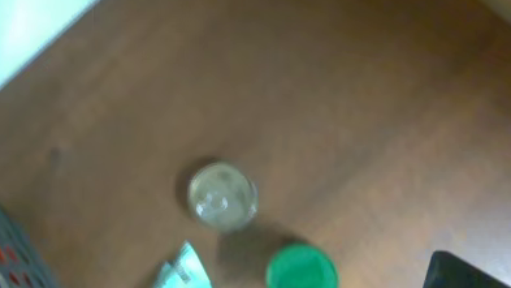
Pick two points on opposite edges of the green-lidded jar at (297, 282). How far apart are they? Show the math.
Real span ≈ 6.4 cm
Edge pixels: (267, 282), (337, 282)
Span in the image = 337 − 267 = 70 px
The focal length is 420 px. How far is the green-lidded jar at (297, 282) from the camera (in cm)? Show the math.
Depth = focal length × real span ÷ span in the image = 420 × 6.4 ÷ 70 = 38.4 cm
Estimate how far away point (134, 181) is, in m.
0.537
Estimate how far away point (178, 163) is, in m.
0.530
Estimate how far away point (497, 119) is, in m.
0.460
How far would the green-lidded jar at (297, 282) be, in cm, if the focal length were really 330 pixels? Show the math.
Depth = focal length × real span ÷ span in the image = 330 × 6.4 ÷ 70 = 30.2 cm
